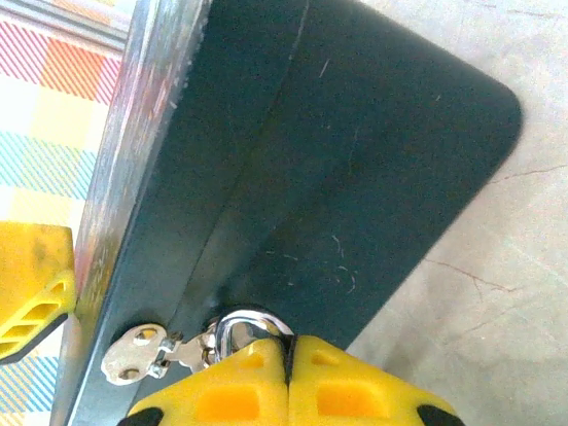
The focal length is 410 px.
The spot at column 446, row 233 sits 10.4 centimeters from the camera.
Along the camera's viewing axis, the spot at column 538, row 274 is 8.3 centimeters out.
From the lens, the spot at column 556, row 379 is about 7.6 centimeters away.
The spot at column 145, row 227 appears at a camera distance of 7.4 centimeters.
